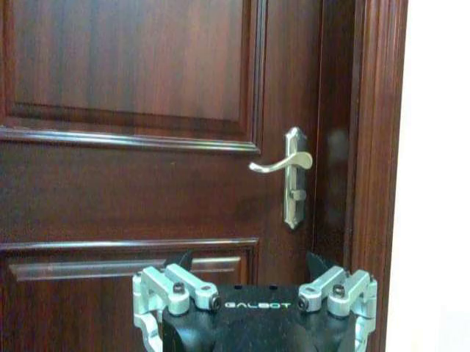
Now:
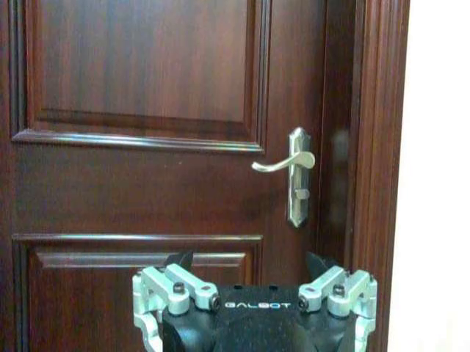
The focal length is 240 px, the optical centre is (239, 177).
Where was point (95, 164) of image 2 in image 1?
[77, 165]
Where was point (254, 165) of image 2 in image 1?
[251, 165]
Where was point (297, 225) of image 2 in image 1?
[293, 227]
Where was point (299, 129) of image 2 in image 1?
[295, 129]
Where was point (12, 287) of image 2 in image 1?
out of view
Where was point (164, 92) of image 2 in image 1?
[155, 87]
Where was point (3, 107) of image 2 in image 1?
out of view
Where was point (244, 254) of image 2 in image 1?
[239, 258]
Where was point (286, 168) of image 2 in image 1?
[283, 168]
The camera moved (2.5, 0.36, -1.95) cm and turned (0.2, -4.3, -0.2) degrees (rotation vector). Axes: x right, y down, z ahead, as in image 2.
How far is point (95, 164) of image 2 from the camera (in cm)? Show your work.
In image 1: (77, 165)
Lens distortion: small
With the camera's turn undone = (77, 165) rotated by (-0.2, 4.3, 0.2) degrees = (102, 166)
Disparity in x = 102 - 95 = 7 px, too small to triangulate
Estimated depth ≈ 43.4 cm
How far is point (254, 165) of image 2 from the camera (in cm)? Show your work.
In image 1: (251, 165)
Lens distortion: small
With the camera's turn undone = (251, 165) rotated by (-0.2, 4.3, 0.2) degrees = (269, 166)
Disparity in x = 269 - 254 = 15 px
Pixels from centre = 269 - 239 = 30 px
Depth = (focal length * move right - pixels from centre * move ahead) / disparity = (240 * 2.5 - 30 * (-1.95)) / 15 = (600 - (-58.5)) / 15 = 658.5 / 15 = 43.9 cm
